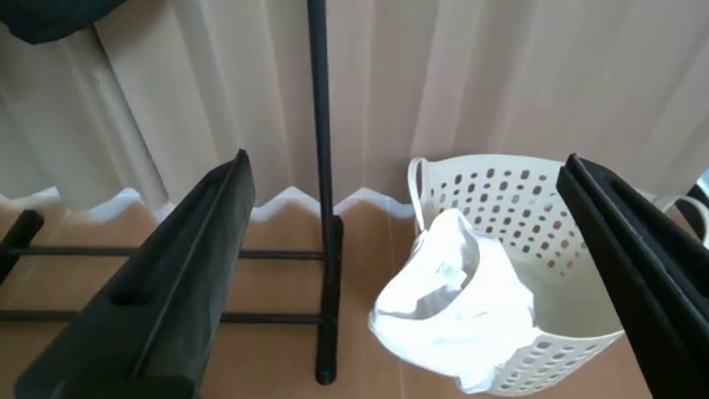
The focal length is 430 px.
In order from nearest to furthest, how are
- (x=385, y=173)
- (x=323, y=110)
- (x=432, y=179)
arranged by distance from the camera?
(x=323, y=110) < (x=432, y=179) < (x=385, y=173)

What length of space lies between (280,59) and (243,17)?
0.345 ft

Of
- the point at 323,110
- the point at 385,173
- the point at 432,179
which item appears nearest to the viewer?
the point at 323,110

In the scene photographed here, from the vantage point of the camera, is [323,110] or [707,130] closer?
[323,110]

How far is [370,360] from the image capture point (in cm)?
86.7

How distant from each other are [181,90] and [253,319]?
0.50 metres

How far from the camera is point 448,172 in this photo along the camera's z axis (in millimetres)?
796

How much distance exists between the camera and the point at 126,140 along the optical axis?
96.9 cm

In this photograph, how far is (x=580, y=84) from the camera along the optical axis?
0.87 metres

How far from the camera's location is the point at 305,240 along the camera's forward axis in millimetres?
1059

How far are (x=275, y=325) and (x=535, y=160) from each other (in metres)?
0.63

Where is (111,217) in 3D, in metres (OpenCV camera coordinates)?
(-0.603, 0.046, 1.075)

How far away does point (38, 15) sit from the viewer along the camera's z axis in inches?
23.44

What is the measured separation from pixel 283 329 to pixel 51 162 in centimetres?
65.6

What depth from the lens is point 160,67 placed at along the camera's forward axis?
84.9 centimetres

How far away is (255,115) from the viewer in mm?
944

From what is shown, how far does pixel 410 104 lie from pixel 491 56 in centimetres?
19.2

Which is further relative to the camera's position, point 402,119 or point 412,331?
point 402,119

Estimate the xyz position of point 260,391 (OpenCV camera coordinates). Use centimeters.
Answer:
(-17.6, 36.5, 81.4)

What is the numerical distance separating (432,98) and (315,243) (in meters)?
0.44

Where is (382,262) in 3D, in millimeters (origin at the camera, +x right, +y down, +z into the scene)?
(69, 154, 1034)

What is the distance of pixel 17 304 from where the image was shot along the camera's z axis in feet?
3.00

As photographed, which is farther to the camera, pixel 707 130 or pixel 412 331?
pixel 707 130
